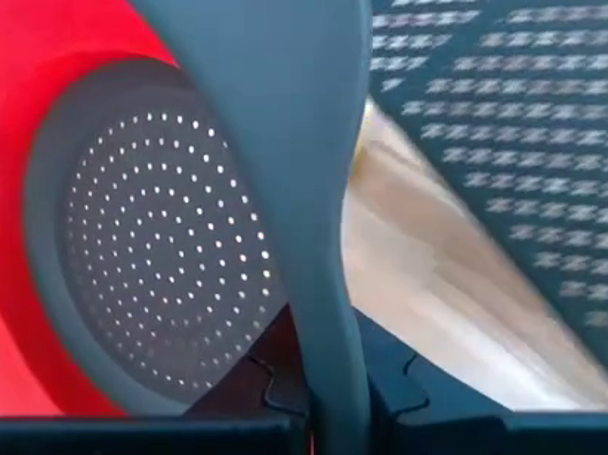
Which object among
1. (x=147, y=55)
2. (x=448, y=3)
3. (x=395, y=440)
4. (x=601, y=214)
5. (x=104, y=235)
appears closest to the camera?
(x=395, y=440)

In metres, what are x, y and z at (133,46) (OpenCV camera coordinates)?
(-0.048, -0.051, 0.133)

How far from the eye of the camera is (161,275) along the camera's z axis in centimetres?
15.4

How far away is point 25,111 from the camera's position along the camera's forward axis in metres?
0.152

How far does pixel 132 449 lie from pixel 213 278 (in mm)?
113

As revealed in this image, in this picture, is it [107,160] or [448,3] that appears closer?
[107,160]

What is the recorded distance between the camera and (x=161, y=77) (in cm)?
13.9

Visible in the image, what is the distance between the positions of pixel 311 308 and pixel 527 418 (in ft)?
0.114

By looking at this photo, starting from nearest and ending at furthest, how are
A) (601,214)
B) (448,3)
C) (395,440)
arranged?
1. (395,440)
2. (601,214)
3. (448,3)

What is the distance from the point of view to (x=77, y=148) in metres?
0.157

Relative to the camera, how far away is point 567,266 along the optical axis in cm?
34.7

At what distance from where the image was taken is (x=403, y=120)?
388 mm

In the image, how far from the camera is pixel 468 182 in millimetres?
370

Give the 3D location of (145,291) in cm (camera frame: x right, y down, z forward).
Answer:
(-5.3, 2.2, 15.8)

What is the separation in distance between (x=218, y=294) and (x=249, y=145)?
86 millimetres

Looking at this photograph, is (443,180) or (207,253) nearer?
(207,253)

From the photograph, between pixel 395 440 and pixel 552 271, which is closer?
pixel 395 440

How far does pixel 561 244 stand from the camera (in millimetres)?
349

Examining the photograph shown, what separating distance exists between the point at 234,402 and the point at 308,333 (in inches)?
0.55

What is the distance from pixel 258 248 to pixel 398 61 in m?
0.303

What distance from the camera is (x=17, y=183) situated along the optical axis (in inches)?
6.44

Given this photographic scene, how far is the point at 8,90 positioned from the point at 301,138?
125 millimetres

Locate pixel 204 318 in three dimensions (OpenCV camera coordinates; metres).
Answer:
(-0.031, 0.029, 0.149)
